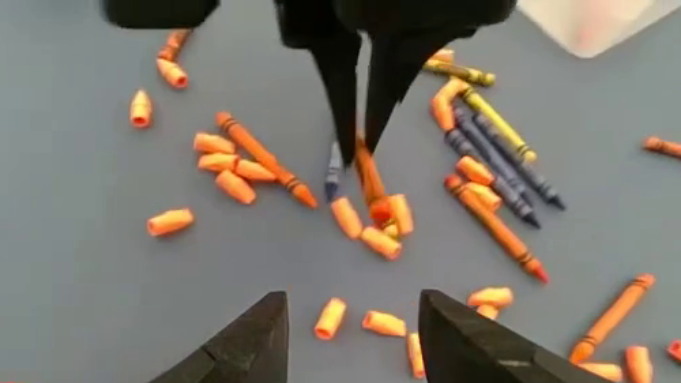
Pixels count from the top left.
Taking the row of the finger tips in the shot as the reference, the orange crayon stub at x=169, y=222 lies above it.
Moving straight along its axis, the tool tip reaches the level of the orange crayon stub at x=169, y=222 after 0.146 m.
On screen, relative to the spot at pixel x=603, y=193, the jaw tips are lower.
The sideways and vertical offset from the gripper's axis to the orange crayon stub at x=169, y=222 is 0.092 m to the left and 0.023 m down.
